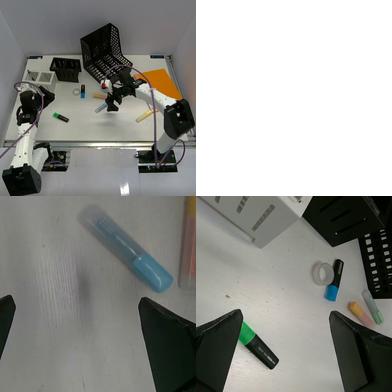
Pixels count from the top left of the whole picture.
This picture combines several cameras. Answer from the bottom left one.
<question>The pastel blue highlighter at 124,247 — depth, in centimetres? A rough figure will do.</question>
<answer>23 cm</answer>
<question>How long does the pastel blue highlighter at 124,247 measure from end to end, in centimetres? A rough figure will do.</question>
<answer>12 cm</answer>
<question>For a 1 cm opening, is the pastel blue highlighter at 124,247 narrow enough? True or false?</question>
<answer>false</answer>
